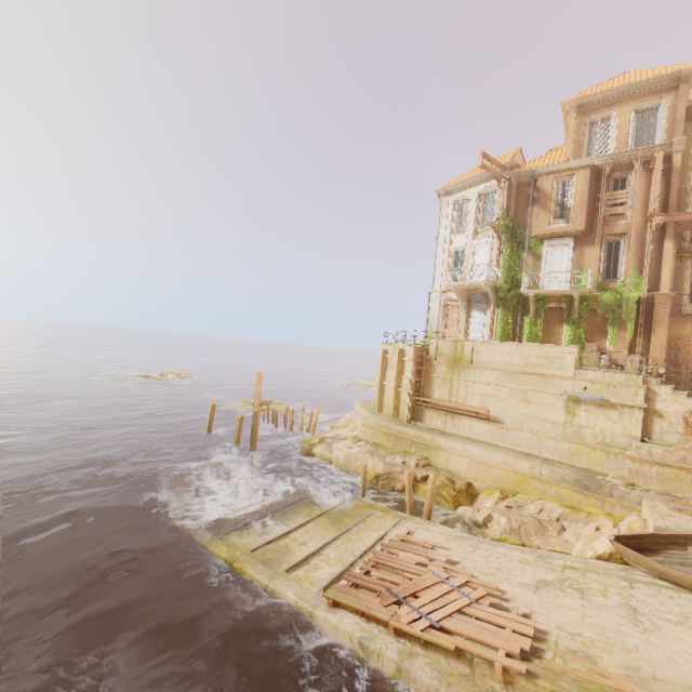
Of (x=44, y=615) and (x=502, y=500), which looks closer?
(x=44, y=615)

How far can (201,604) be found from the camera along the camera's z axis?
10633mm

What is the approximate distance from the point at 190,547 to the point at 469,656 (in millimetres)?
10068

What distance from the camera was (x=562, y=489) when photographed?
14922 millimetres

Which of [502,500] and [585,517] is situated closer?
[585,517]

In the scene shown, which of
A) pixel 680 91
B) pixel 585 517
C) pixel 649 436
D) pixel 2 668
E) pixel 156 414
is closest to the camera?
pixel 2 668

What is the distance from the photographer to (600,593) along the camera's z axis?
9.72m

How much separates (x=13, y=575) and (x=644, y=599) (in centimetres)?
1913

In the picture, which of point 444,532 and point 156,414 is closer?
point 444,532

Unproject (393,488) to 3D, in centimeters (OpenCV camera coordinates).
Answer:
(252, 762, 1853)

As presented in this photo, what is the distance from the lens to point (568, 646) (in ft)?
26.3

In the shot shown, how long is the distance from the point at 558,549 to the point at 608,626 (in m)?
4.73

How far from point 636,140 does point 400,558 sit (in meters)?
26.3

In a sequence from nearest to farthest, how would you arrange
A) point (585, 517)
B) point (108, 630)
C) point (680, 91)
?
point (108, 630) → point (585, 517) → point (680, 91)

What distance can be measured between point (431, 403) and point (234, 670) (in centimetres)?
1623

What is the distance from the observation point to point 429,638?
814 centimetres

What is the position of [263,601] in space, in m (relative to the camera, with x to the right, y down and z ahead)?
(-2.51, 7.75, 10.48)

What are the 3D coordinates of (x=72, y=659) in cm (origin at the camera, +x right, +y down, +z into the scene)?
(-692, 794, 877)

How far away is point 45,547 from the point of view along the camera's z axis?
12914 millimetres

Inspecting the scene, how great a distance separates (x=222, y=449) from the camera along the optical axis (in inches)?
1009

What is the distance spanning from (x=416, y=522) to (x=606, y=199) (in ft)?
71.0

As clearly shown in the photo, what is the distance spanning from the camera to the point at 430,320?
28500 mm

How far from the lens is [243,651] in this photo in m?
9.22
